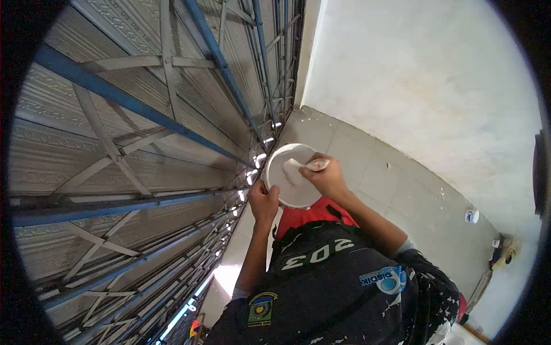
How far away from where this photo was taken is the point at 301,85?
3.418 ft

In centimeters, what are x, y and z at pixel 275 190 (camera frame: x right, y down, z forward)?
(-0.7, 4.0, 43.3)

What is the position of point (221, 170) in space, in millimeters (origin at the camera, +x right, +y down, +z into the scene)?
(-236, -17, 707)

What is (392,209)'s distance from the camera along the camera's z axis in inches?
54.02

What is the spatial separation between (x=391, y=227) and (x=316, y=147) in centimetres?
112.7

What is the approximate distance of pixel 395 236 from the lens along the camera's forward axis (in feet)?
1.06

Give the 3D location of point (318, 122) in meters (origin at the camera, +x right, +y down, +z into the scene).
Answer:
(0.341, -0.435, 1.424)

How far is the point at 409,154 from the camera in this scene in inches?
50.03

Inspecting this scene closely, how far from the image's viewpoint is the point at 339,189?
1.229 feet

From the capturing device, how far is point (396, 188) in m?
1.38

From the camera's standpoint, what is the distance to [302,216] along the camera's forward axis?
0.64m

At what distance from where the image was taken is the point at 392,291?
0.15m

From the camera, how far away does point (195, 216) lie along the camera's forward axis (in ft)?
2.11
